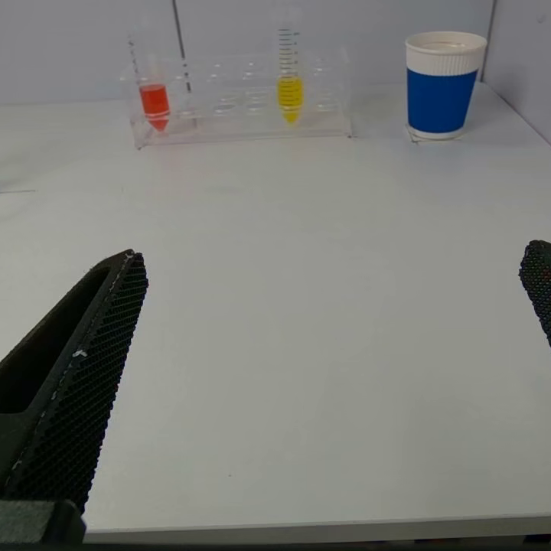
how wide the blue-and-white cup is?
A: 12mm B: 63mm C: 36mm D: 21mm
B
longest dimension the blue-and-white cup
A: 159mm B: 110mm C: 230mm
B
Camera distance of the blue-and-white cup?
A: 735mm B: 333mm C: 495mm
C
